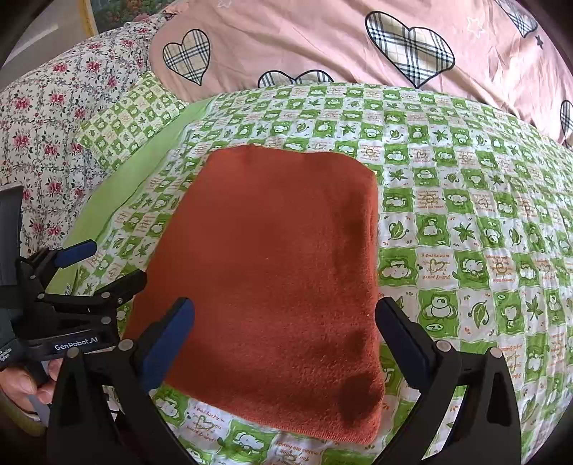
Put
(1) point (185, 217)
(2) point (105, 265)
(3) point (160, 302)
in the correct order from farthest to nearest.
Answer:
(2) point (105, 265) > (1) point (185, 217) > (3) point (160, 302)

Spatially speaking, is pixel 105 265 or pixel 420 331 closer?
pixel 420 331

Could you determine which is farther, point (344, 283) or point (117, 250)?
point (117, 250)

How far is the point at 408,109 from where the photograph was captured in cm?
31.6

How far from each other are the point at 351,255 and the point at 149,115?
0.69 m

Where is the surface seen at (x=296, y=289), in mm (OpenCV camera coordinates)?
(9, 38, 163)

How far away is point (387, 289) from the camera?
17.7 cm

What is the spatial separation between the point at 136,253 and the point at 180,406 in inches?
8.64

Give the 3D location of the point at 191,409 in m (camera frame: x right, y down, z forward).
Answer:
(-0.081, 0.149, 0.138)

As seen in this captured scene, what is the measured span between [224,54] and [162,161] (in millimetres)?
321

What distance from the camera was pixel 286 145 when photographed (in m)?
0.33

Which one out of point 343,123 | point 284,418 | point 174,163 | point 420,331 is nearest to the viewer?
point 420,331

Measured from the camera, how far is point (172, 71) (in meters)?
0.48

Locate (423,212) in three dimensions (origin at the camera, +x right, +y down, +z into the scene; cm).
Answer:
(15.6, -2.9, 21.3)

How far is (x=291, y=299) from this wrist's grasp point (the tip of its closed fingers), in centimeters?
3.1

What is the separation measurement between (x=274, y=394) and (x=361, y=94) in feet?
1.63

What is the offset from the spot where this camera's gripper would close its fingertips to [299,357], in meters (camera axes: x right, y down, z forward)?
(0.009, 0.043, 0.004)

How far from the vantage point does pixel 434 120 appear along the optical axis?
27.6 cm

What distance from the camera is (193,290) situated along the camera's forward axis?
6.94 inches

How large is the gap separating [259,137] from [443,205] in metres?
0.32

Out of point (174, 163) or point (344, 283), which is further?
point (174, 163)

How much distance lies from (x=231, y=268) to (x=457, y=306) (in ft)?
0.64

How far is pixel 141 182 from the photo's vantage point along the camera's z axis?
39.7cm

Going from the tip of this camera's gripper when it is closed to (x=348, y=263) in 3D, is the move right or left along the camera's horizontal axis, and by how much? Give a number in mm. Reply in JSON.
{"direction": "right", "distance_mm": 49}

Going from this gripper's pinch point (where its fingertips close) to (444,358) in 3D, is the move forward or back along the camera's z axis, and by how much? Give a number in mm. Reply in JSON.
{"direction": "back", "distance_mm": 73}

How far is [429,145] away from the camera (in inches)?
10.45

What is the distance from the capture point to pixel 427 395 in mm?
43
